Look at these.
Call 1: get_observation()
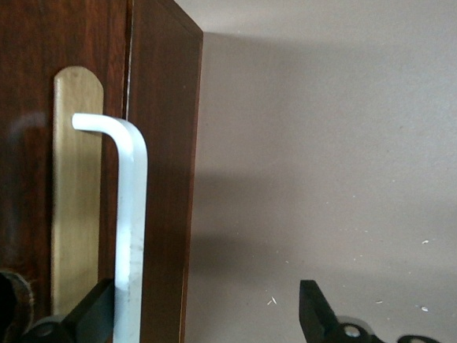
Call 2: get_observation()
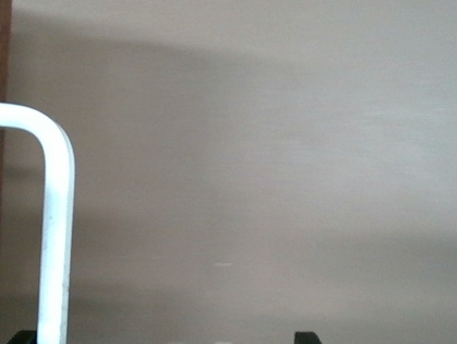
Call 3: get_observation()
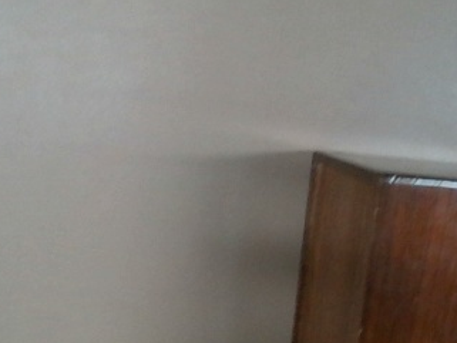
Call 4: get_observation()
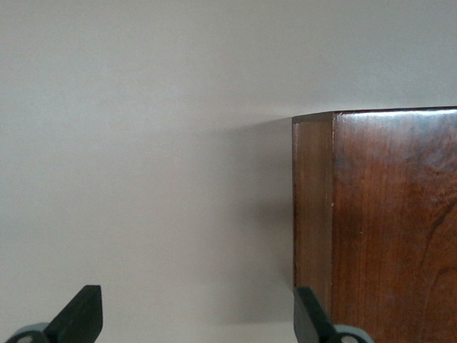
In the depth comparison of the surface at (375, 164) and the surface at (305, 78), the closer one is the surface at (375, 164).
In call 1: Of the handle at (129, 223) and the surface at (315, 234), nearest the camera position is the handle at (129, 223).
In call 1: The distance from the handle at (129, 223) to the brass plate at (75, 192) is 3.3 cm.
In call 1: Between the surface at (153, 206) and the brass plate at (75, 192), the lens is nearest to the brass plate at (75, 192).
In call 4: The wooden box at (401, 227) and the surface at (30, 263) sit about 65.0 cm from each other.
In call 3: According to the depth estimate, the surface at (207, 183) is 58.9 cm from the camera.
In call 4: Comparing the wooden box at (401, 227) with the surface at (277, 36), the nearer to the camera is the wooden box at (401, 227).
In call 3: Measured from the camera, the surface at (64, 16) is 56.2 cm away.
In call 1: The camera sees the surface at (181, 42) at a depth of 23.6 cm.
